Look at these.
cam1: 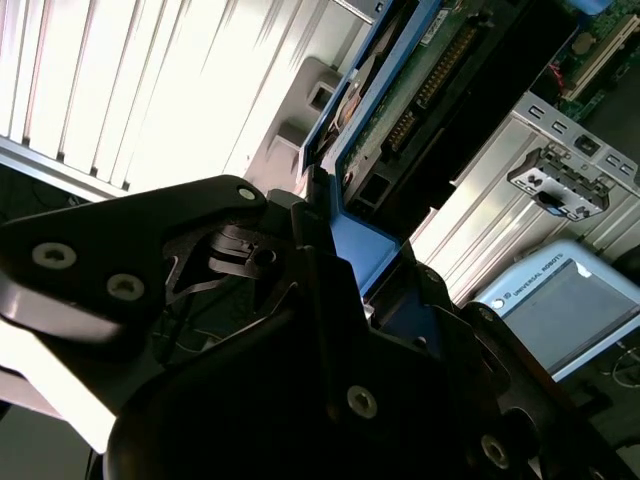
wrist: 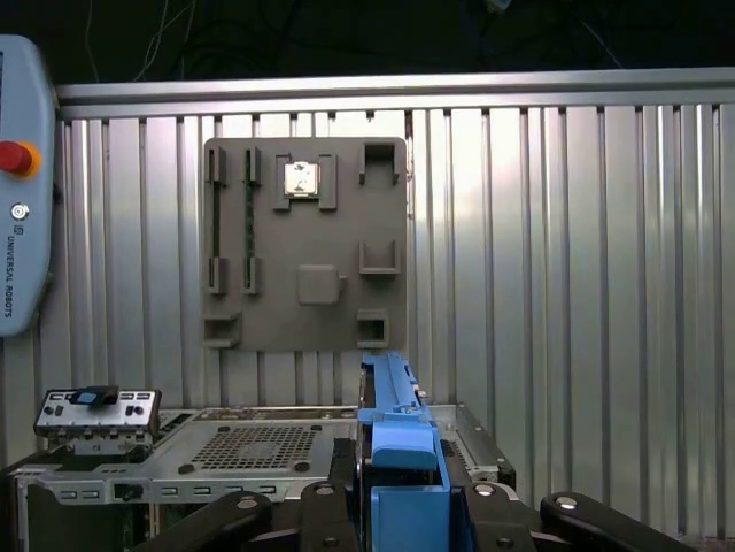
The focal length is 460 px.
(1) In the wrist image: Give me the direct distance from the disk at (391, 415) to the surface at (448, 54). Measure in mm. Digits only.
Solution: 1345
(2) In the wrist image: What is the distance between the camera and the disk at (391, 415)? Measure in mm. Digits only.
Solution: 144
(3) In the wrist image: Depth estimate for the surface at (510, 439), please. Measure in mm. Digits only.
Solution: 465
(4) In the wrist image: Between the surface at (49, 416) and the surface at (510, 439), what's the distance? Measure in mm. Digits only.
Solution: 411
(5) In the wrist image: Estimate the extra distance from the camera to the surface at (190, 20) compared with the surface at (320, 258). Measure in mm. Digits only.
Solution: 829
